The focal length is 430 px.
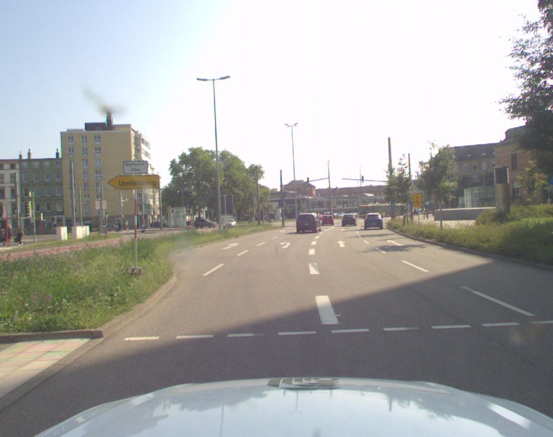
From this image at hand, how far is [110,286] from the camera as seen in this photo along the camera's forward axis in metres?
7.96

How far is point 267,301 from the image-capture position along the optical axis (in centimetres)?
783

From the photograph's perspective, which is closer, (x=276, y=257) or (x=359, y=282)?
(x=359, y=282)

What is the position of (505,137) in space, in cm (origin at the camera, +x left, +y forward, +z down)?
(-654, 1207, -230)

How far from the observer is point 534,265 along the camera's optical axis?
11.6 metres

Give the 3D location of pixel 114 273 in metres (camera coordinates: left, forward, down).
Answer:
(3.13, 8.63, 1.05)

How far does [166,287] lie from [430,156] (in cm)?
1823

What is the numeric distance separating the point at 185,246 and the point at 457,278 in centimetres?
1424

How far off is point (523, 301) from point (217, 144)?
93.8 feet

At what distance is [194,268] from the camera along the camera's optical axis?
13.7m

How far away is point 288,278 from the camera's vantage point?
35.7ft

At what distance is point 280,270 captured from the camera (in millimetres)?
12475

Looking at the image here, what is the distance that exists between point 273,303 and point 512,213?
90.3 feet

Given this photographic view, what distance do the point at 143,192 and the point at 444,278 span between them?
768 centimetres

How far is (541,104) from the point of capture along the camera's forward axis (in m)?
11.6

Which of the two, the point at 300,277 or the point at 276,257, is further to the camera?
the point at 276,257

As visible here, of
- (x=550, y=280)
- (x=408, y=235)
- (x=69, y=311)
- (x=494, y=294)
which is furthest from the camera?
(x=408, y=235)

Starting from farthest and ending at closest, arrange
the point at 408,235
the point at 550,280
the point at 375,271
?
the point at 408,235 → the point at 375,271 → the point at 550,280

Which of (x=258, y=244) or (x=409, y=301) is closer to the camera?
(x=409, y=301)

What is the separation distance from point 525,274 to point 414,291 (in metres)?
3.64

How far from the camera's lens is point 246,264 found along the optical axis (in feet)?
47.6

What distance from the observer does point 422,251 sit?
17.1 m

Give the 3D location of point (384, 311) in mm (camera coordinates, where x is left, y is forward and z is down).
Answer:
(-1722, 6842, 1456)
